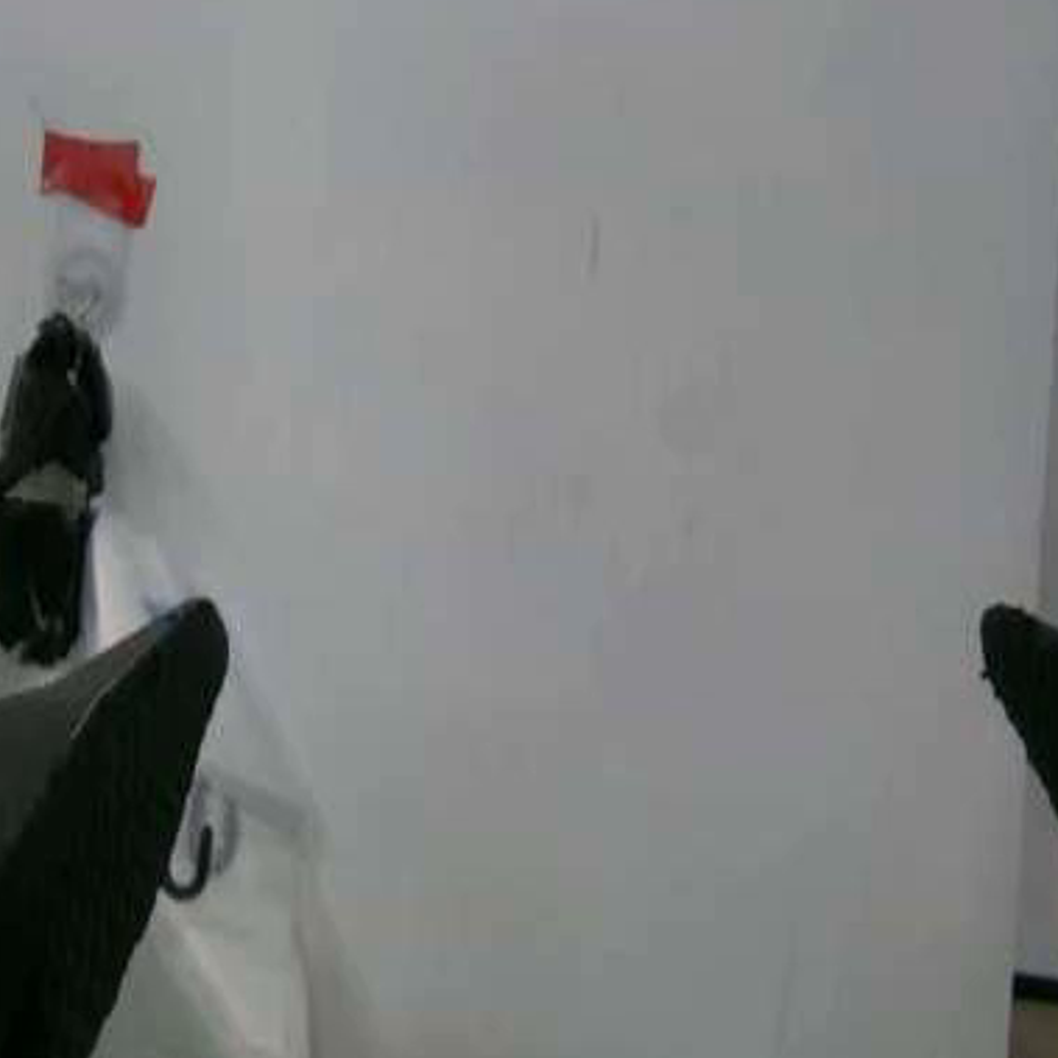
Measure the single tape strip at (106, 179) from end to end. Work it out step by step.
Physical size ≈ 6.1 cm
Edge pixels: (40, 170), (156, 187)
Size in pixels = √((156 - 40)² + (187 - 170)²) = 117 px
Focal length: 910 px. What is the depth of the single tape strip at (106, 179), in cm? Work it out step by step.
Depth = focal length · physical size / size in pixels = 910 · 6.1 / 117 = 47.4 cm
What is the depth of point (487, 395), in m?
0.470
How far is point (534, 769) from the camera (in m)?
0.462
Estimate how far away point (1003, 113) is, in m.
0.482
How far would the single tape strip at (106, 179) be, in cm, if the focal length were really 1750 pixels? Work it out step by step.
Depth = focal length · physical size / size in pixels = 1750 · 6.1 / 117 = 91.2 cm
